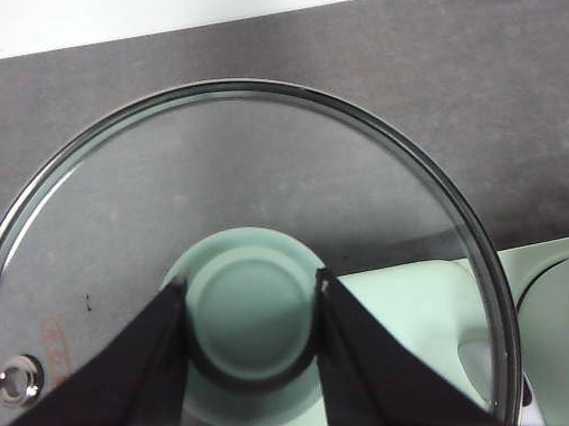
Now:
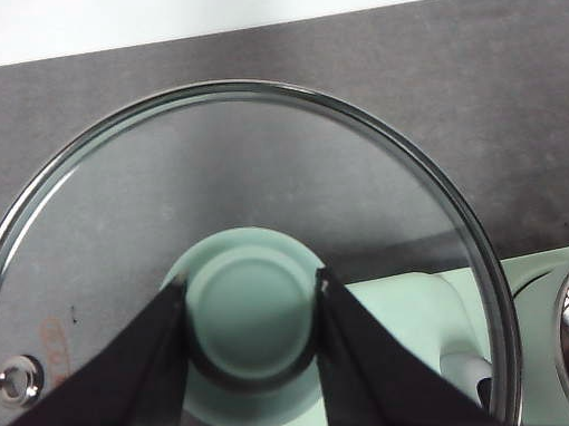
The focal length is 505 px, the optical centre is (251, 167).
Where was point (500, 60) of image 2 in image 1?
[516, 45]
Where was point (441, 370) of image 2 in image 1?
[455, 361]
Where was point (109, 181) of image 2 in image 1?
[122, 170]
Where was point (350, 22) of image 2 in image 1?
[363, 9]
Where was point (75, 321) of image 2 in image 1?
[89, 309]
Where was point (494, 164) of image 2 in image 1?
[510, 151]
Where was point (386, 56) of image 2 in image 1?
[399, 42]
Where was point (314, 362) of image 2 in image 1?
on the gripper
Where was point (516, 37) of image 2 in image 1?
[532, 21]
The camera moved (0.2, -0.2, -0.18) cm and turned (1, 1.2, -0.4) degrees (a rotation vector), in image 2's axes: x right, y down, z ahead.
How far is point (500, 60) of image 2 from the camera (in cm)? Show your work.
Same point in image 1: (516, 45)
Lens distortion: small
Without the rotation = (516, 45) rotated by (-1, -1.2, 0.4) degrees = (502, 57)
Shift in y = 57 - 60 = -3 px, too small to triangulate
Depth ~ 55.7 cm
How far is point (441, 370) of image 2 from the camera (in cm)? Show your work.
Same point in image 1: (455, 361)
Lens distortion: small
Without the rotation = (455, 361) rotated by (-1, -1.2, 0.4) degrees = (443, 371)
Shift in x = 443 - 441 = 2 px, too small to triangulate
Depth ~ 34.1 cm
